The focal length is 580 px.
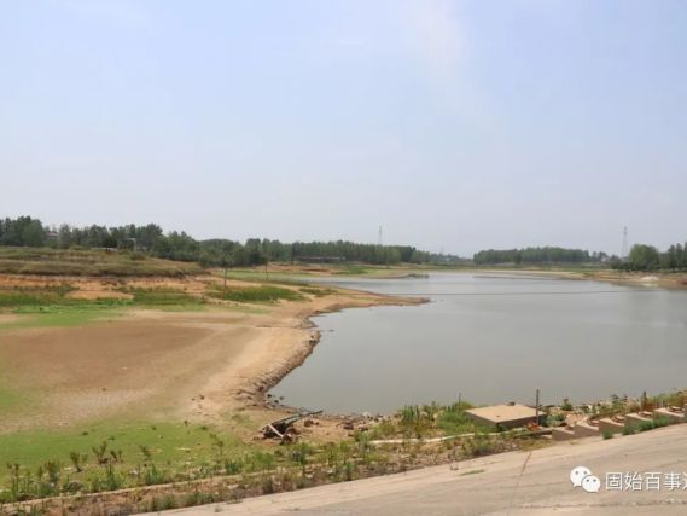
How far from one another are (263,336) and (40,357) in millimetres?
10960

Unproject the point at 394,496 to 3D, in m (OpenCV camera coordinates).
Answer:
(0.60, 2.80, 6.81)

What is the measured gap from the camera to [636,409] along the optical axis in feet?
34.9

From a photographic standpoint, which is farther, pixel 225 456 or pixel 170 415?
pixel 170 415

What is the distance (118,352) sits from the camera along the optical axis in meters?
22.8

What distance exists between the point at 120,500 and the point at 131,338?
19.3 metres

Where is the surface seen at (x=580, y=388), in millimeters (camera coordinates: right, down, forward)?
(8097, 4469, 19831)

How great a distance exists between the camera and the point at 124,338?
25.9 metres

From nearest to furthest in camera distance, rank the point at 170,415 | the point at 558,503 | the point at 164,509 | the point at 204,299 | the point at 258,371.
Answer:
the point at 558,503
the point at 164,509
the point at 170,415
the point at 258,371
the point at 204,299

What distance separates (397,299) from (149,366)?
4192 centimetres

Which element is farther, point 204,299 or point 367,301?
point 367,301

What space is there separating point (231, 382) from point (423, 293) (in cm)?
5725

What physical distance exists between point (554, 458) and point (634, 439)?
1333mm

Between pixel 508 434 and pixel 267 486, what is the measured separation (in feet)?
15.9

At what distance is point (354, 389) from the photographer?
1970 centimetres

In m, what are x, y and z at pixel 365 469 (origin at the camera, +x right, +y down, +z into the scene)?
(0.33, 3.20, 8.75)

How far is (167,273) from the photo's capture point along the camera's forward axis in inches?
2170

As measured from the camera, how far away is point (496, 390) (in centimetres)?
1927

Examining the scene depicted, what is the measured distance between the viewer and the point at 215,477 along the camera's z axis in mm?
8893

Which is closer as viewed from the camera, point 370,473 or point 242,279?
point 370,473

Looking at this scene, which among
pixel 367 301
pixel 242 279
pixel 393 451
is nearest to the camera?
pixel 393 451

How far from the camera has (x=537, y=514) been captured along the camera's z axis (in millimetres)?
5300

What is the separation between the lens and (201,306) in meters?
42.8
